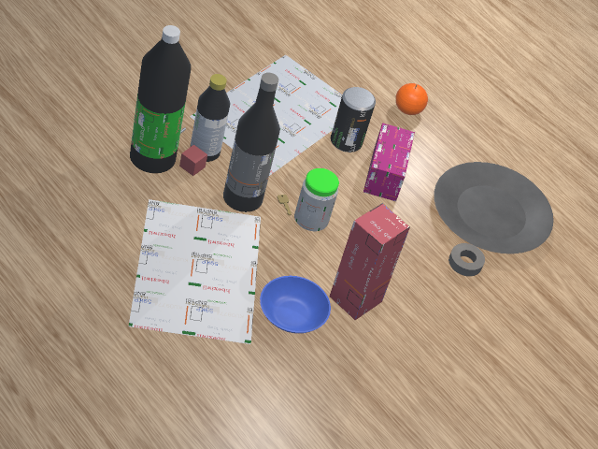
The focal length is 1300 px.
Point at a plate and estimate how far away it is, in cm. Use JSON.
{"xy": [493, 208], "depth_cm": 255.6}
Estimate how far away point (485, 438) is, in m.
2.190
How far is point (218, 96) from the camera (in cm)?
239.3
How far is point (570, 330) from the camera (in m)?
2.386
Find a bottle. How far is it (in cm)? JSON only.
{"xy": [160, 104], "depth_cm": 232.2}
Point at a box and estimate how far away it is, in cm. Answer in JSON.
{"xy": [389, 162], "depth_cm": 248.8}
